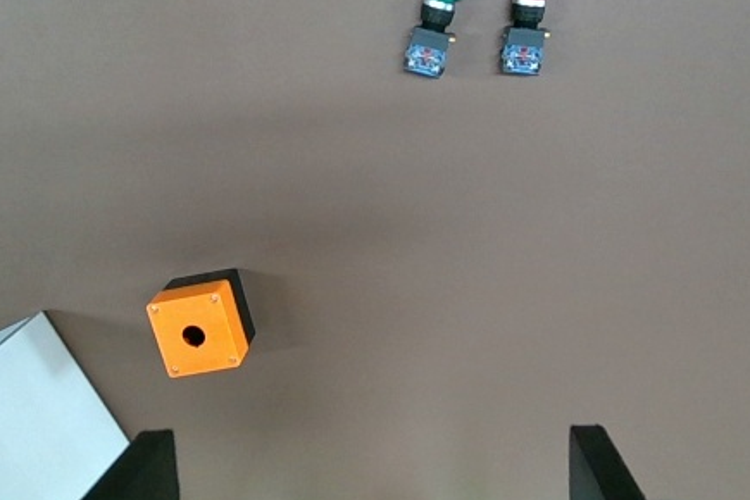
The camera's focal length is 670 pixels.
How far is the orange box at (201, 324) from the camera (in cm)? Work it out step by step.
Real size ≈ 8.7 cm
Endpoints: (155, 337), (247, 312)
Size in pixels = √((247 − 155)² + (337 − 312)²) = 95 px
Distance = focal length × real size / size in pixels = 670 × 8.7 / 95 = 61.4 cm
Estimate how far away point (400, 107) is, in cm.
63.1
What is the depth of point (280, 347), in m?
0.700
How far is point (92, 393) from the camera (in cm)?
70.4
